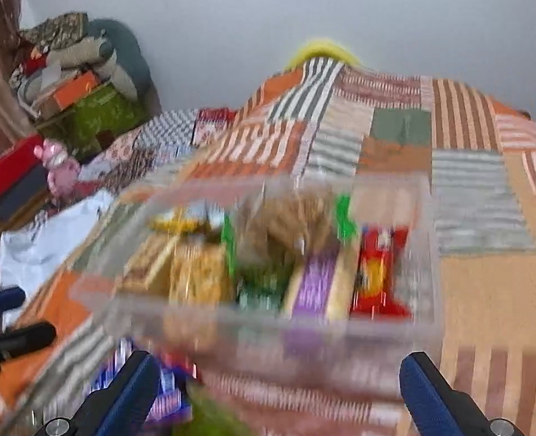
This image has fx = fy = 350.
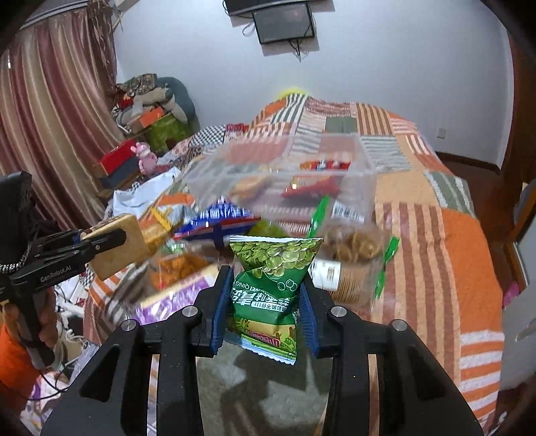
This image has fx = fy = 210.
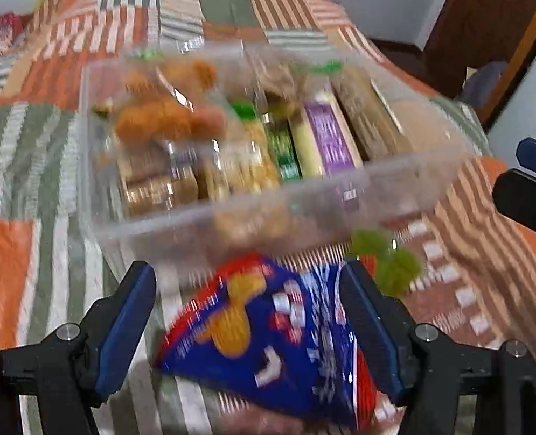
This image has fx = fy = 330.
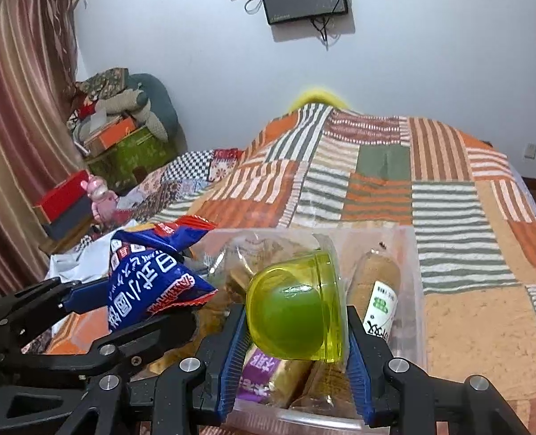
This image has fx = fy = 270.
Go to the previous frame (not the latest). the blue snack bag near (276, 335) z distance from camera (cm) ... 13.5
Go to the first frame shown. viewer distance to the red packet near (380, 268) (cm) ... 23.5
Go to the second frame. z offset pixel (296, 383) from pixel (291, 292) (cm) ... 2.6
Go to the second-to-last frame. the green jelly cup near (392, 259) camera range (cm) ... 19.8
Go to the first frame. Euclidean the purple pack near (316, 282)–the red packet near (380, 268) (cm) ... 5.0
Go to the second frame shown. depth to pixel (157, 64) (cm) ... 132.5
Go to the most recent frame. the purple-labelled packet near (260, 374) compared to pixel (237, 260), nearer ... purple-labelled packet near (260, 374)
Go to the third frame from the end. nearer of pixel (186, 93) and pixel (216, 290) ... pixel (216, 290)
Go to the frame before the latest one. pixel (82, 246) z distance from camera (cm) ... 19.3
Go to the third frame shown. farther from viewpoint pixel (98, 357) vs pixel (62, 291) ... pixel (62, 291)
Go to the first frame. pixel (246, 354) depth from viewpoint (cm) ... 20.4
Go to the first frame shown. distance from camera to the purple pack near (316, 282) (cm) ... 22.4
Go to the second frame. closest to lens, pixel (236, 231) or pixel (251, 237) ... pixel (251, 237)
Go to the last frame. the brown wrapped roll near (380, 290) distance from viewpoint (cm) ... 15.9
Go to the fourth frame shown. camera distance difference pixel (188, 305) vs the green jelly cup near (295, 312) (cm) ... 2.9
